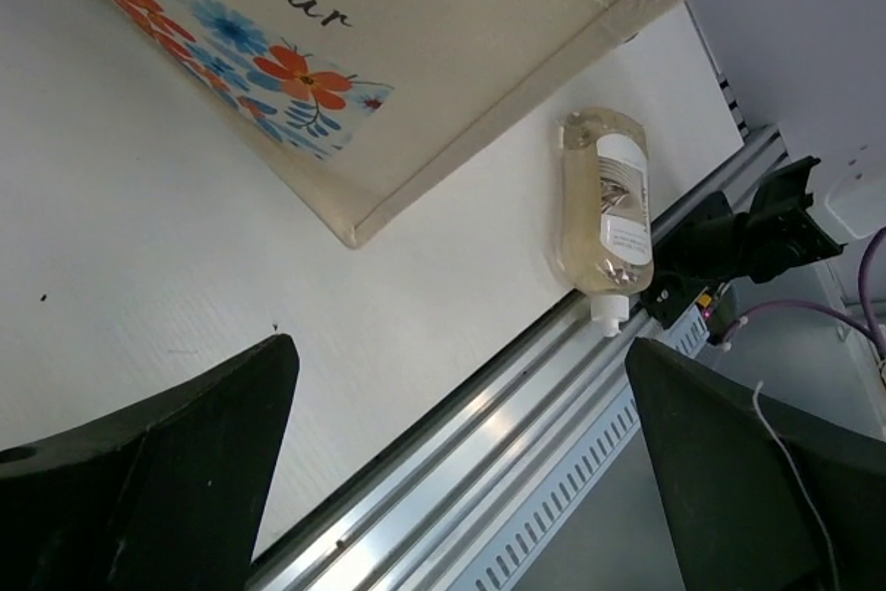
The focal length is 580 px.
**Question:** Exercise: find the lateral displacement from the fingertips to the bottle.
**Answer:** Right: 10.8 centimeters.

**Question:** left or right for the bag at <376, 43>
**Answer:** Left.

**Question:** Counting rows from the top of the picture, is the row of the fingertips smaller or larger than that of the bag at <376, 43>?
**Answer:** Larger.

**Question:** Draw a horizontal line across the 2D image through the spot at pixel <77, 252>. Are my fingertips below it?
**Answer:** Yes.

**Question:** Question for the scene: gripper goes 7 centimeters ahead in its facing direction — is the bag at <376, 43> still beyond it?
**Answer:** Yes.

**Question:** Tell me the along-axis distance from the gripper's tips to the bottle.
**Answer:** ~24.2 centimeters.

